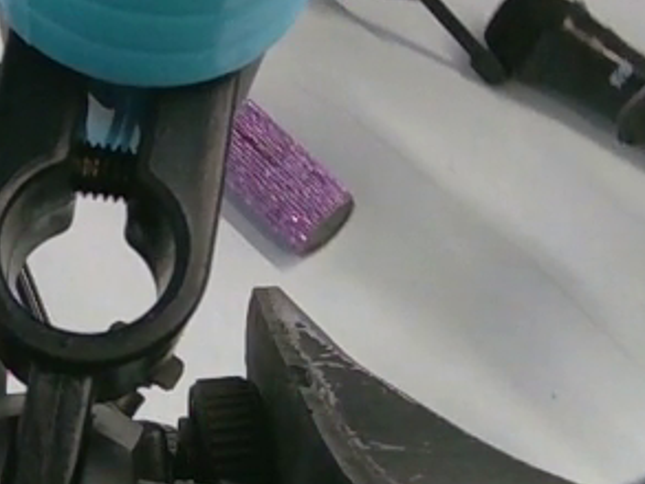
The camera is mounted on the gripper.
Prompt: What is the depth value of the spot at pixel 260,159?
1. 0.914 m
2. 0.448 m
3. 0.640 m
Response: 2

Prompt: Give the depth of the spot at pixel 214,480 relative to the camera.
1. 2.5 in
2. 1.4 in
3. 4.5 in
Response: 3

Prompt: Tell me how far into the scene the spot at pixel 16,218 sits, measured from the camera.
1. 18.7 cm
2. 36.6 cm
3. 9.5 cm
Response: 3

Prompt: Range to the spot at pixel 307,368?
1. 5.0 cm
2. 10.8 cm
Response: 2

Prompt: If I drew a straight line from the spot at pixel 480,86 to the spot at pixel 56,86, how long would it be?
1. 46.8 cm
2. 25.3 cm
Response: 1

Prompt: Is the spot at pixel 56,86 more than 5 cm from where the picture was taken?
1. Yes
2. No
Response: 1

